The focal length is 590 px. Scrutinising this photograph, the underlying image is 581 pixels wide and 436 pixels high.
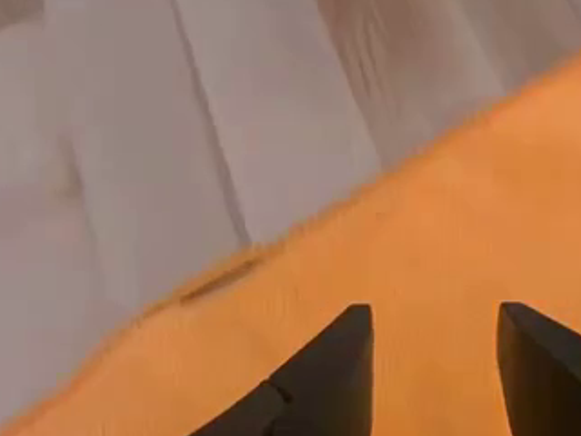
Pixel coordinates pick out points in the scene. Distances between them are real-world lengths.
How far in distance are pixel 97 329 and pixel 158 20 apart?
0.097 metres

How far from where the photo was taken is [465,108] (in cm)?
16.8

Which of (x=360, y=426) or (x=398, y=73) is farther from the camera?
(x=398, y=73)

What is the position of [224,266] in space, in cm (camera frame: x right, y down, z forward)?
(-1.7, 1.3, 16.6)

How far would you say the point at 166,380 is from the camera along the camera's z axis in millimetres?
158

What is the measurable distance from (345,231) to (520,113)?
62 millimetres

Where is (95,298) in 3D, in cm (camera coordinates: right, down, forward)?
(-5.2, 2.2, 16.9)

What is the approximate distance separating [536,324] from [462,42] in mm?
112

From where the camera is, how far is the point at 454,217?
0.158 meters

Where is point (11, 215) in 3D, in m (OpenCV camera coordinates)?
(-0.079, -0.001, 0.182)

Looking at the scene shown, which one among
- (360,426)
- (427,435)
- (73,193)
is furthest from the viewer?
(73,193)

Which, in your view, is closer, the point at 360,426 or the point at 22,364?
the point at 360,426

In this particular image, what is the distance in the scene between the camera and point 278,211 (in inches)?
6.62

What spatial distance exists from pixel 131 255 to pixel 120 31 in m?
0.074

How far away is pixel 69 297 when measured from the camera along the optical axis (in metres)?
0.171

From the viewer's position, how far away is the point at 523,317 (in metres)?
0.092

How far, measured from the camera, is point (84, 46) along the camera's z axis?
0.197 metres

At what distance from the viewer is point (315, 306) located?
0.158 m

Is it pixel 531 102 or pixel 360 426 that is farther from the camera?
pixel 531 102

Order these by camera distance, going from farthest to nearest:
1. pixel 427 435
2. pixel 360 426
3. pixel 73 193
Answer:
pixel 73 193, pixel 427 435, pixel 360 426

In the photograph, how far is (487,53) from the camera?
0.172 m

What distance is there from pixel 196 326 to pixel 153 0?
10.7 centimetres

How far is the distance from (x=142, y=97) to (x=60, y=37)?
0.121 ft
